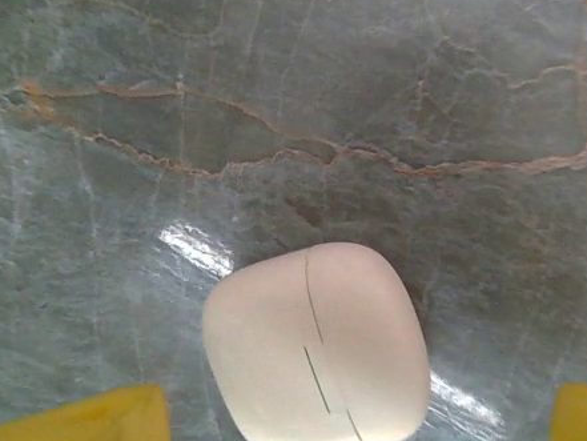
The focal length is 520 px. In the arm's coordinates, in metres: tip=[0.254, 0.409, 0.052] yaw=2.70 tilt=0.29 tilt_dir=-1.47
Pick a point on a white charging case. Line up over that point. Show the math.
White charging case: at (316, 351)
Going straight down, the gripper lands at: (365, 382)
Error right in the picture ≈ -0.009 m
Error up in the picture ≈ 0.007 m
Picture right, in the arm's axes = (cos(yaw), sin(yaw)) = (cos(2.70), sin(2.70)) = (-0.904, 0.427)
Picture up, in the arm's axes = (-sin(yaw), cos(yaw)) = (-0.427, -0.904)
Move = error right * picture right + error up * picture up = -0.009 * (-0.904, 0.427) + 0.007 * (-0.427, -0.904) = (0.005, -0.010) m
New position = tip + move = (0.254, 0.409) + (0.005, -0.010) = (0.259, 0.399) m
Length of the move = sqrt(0.005^2 + (-0.010)^2) = 0.011 m
Already lined up (within 0.02 m)? 0.011 < 0.02, so yes
